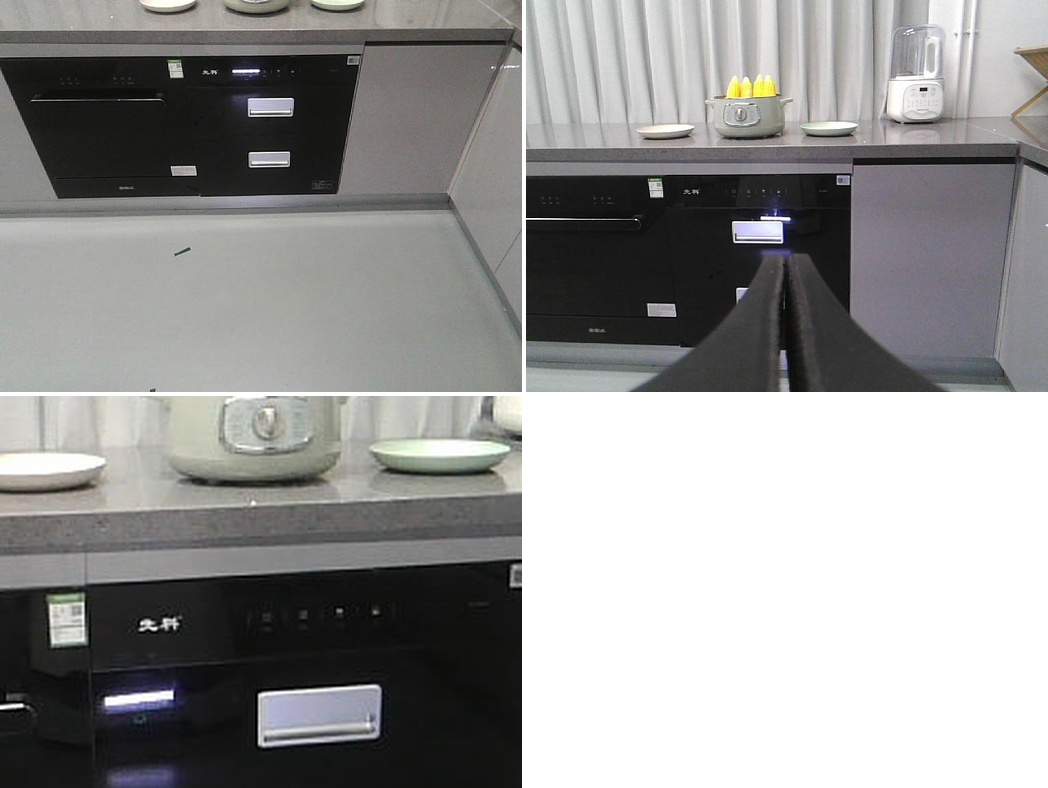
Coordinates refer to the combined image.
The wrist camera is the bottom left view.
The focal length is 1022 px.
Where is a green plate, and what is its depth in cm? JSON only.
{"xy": [438, 454], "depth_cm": 138.8}
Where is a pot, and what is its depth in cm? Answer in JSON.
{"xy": [252, 429], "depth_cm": 127.4}
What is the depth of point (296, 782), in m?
1.331
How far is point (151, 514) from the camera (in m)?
1.185
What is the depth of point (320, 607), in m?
1.264
